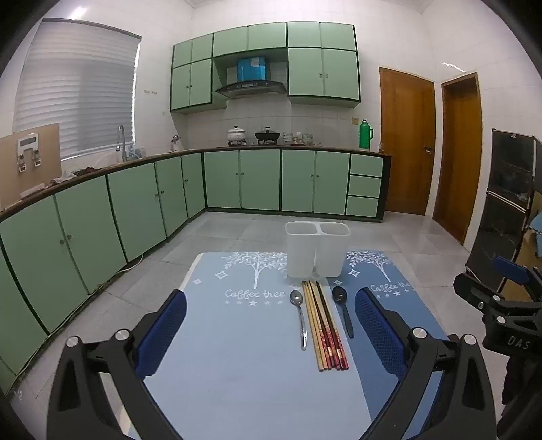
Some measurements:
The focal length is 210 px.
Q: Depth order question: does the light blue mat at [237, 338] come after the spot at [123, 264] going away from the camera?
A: No.
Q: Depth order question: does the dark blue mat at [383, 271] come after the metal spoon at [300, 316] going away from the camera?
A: Yes.
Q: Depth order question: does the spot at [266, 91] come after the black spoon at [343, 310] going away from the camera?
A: Yes.
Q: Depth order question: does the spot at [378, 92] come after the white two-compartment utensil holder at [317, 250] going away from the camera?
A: Yes.
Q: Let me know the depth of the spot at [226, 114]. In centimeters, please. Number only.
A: 249.8
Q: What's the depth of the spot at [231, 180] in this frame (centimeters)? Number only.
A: 232.2
